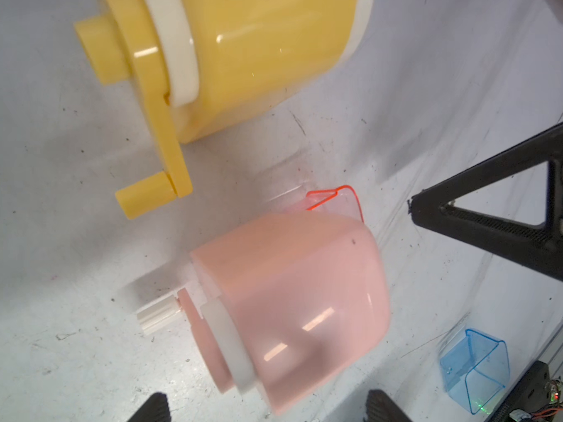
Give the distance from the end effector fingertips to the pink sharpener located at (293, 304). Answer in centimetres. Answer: The gap between the jaw tips and the pink sharpener located at (293, 304) is about 4 cm.
